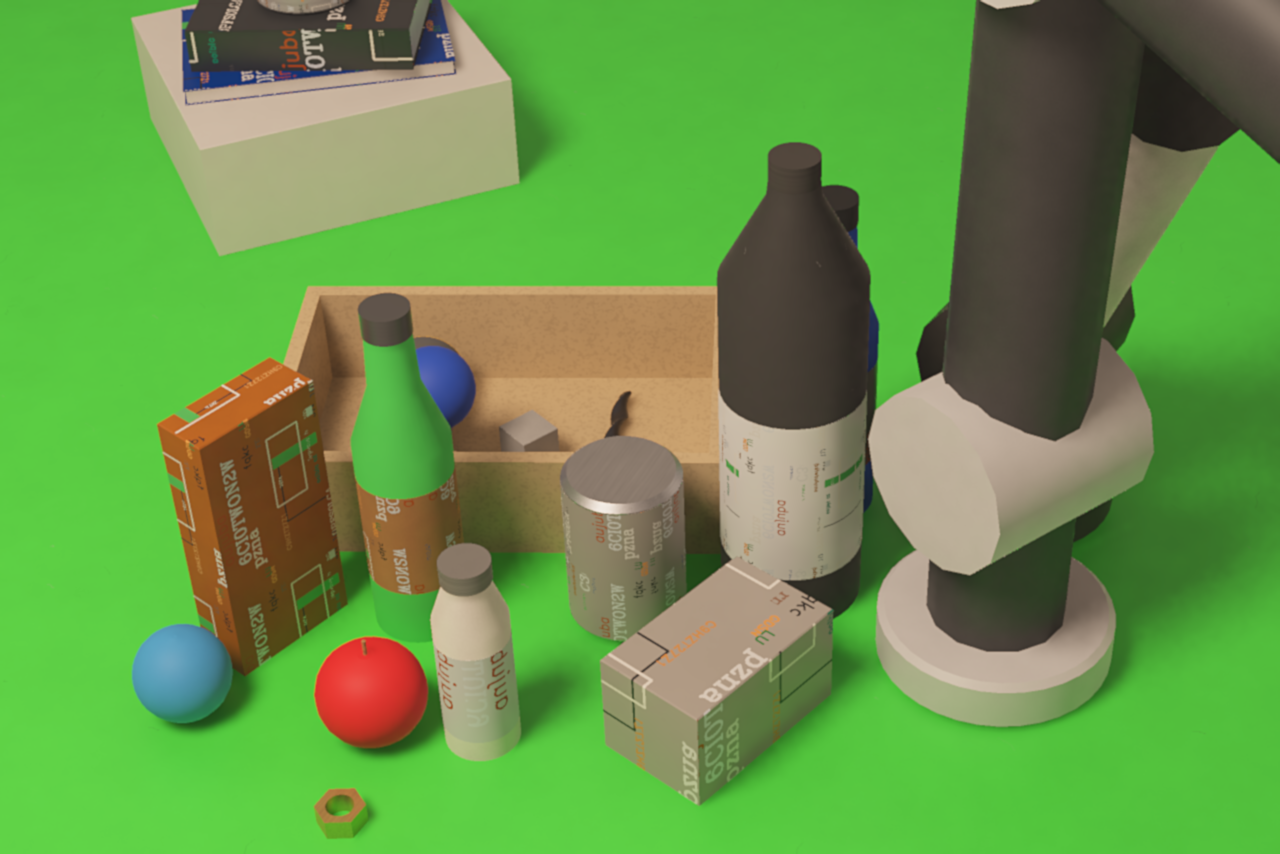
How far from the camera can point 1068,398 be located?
1149 mm

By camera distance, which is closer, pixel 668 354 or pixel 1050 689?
pixel 1050 689

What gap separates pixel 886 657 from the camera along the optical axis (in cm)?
128.3

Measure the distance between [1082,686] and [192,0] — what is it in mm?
1206

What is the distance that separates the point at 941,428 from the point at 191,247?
2.526 feet

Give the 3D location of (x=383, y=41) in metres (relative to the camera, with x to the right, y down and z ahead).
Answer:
(-0.202, -0.303, 1.686)

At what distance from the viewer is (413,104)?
5.539 feet

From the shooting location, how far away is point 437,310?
1.514 m

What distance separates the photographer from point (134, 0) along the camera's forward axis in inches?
81.49

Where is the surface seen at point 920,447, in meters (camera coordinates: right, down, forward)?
(0.155, 0.011, 1.184)

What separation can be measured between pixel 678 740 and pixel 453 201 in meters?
0.684

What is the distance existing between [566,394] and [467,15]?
62.1 centimetres

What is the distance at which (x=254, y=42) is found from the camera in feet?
5.551

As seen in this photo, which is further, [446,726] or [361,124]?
[361,124]

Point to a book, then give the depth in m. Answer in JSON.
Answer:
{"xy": [305, 37], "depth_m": 1.687}

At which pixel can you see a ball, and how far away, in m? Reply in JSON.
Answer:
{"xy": [182, 673], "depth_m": 1.246}

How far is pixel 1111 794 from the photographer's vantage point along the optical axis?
1.211 metres

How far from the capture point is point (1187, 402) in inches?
59.04

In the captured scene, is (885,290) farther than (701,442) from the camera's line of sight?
Yes
